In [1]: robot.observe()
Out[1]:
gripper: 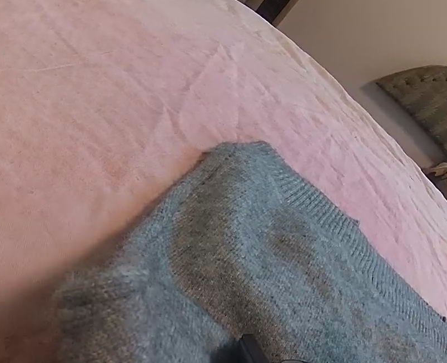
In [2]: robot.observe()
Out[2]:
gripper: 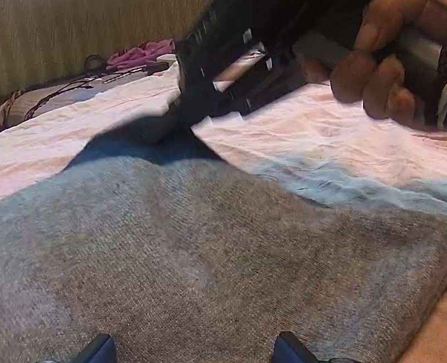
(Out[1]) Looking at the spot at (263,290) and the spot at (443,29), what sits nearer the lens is the spot at (263,290).
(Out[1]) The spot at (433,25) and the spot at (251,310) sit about one hundred forty-seven centimetres from each other.
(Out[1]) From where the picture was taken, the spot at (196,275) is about seventeen centimetres away.
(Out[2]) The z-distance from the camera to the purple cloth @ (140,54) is one hundred fifty-seven centimetres.
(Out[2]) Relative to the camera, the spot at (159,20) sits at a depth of one hundred seventy-eight centimetres.
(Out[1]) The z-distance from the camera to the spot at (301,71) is sixty-four centimetres.
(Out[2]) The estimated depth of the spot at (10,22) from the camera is one hundred thirty-one centimetres.
